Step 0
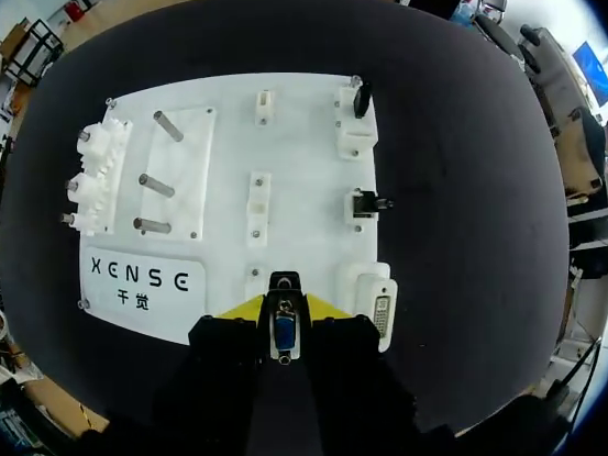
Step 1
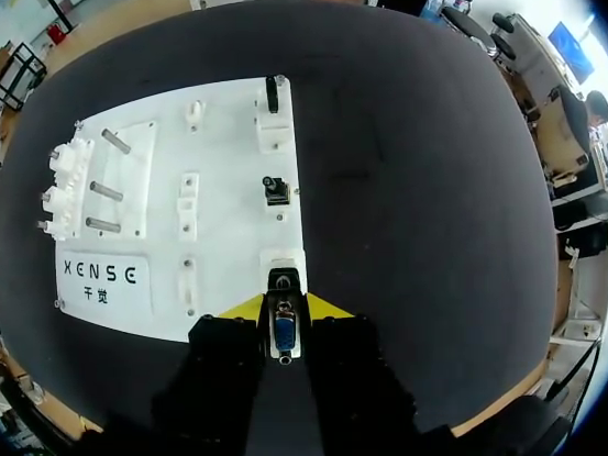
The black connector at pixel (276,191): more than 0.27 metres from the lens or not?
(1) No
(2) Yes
1
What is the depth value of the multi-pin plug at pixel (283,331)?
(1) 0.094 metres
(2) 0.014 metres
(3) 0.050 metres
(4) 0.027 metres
1
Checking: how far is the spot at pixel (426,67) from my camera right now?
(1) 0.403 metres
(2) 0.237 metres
2
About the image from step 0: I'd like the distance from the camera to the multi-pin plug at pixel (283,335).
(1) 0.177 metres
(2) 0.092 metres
2
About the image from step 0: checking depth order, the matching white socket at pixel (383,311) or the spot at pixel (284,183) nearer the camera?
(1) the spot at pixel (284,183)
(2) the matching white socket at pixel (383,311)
2
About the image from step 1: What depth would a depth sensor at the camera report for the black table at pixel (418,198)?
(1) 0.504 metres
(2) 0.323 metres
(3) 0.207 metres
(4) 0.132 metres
3
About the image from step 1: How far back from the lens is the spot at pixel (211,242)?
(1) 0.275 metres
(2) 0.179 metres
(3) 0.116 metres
2
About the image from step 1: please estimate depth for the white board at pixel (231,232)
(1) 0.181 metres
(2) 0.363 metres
1
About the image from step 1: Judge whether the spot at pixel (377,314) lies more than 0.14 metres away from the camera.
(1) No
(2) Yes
2
